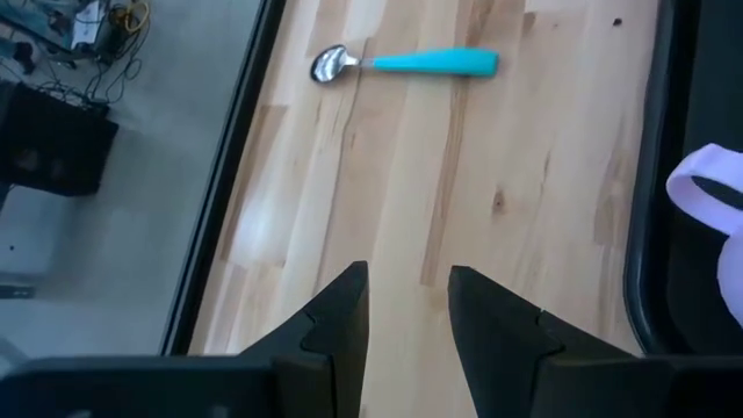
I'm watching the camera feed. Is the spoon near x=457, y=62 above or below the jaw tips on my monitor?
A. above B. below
A.
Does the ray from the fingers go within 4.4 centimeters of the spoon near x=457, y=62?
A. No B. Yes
A.
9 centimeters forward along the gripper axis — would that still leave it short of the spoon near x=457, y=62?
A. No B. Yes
B.
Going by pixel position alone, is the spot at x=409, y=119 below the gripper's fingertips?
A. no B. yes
A.
